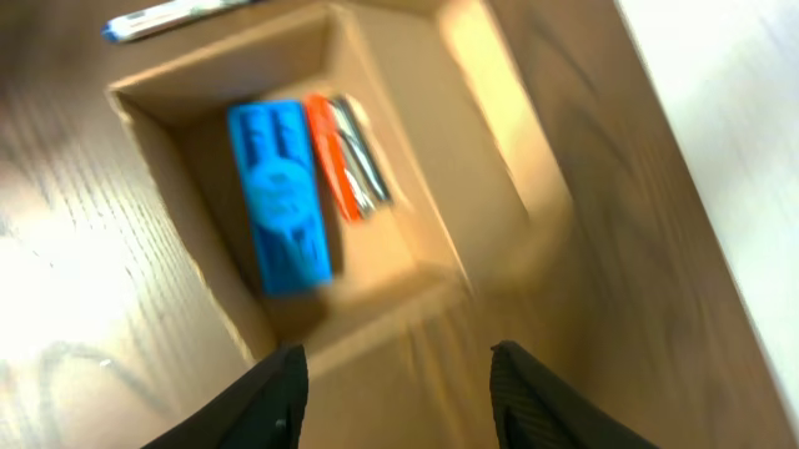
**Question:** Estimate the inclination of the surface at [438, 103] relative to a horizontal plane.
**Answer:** 40°.

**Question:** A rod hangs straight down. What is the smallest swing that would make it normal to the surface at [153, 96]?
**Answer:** 90°.

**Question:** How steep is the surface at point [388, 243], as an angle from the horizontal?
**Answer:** 3°.

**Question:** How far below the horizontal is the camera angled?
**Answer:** 77°.

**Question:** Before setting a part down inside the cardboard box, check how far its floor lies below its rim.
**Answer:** 9.5 centimeters.

